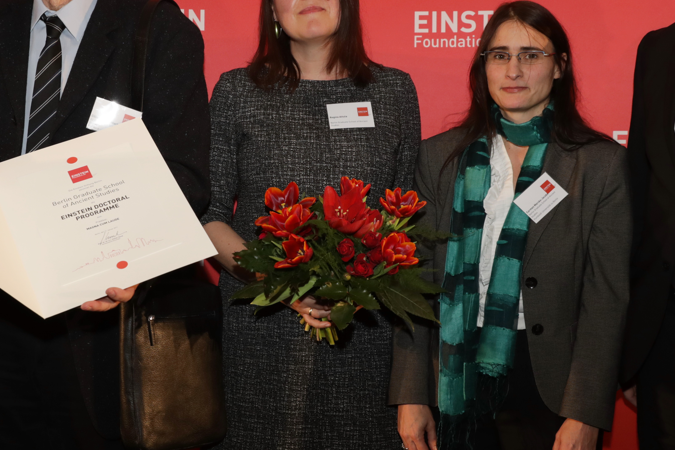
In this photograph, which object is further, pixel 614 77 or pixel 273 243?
pixel 614 77

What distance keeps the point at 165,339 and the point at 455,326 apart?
32.7 inches

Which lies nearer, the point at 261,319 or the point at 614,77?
the point at 261,319

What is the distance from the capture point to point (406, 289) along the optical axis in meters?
2.20

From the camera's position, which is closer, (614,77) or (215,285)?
(215,285)

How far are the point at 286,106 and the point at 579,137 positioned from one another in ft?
2.82

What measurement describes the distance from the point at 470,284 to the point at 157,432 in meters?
0.96

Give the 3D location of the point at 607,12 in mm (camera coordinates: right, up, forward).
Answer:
(1032, 823, 3297)

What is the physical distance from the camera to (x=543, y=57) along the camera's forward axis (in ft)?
8.12

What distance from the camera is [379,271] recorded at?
7.01ft

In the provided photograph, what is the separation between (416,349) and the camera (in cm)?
249

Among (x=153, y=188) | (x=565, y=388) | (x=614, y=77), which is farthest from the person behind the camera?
(x=614, y=77)

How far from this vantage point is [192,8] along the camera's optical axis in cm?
323

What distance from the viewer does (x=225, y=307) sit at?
2595 mm

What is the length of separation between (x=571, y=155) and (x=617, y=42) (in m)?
1.08

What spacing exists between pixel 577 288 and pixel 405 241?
1.94 feet

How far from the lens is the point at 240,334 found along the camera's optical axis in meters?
2.55

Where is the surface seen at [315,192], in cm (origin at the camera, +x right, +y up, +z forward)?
(-7, 10, 249)

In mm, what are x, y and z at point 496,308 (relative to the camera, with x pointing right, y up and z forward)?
(437, -230, 2413)

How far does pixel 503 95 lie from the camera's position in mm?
2482

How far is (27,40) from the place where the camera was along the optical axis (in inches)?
89.6

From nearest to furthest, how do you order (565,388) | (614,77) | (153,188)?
(153,188), (565,388), (614,77)

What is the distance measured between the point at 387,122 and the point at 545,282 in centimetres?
65
